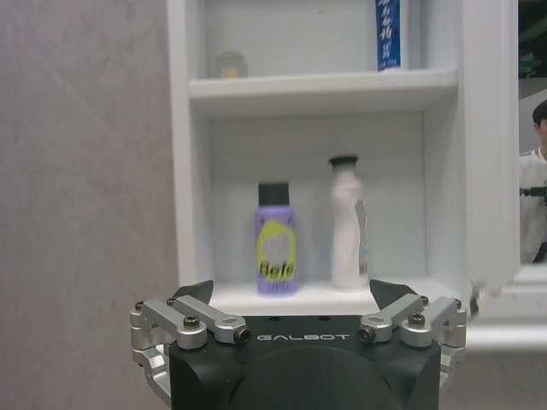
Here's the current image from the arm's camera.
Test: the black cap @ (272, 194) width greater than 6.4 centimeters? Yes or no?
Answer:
no
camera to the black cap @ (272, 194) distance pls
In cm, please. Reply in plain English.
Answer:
The distance between the lens and the black cap @ (272, 194) is 36.1 centimeters.
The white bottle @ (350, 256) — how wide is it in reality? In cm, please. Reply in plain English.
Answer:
Side to side, the width of the white bottle @ (350, 256) is about 3.5 centimeters.
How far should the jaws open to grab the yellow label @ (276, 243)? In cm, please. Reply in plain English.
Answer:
The estimated width of the yellow label @ (276, 243) is 4.0 centimeters.
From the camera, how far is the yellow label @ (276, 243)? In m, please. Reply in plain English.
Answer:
The camera is separated from the yellow label @ (276, 243) by 0.348 meters.
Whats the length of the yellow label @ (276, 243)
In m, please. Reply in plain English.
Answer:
The object referred to as the yellow label @ (276, 243) is roughly 0.064 meters long.
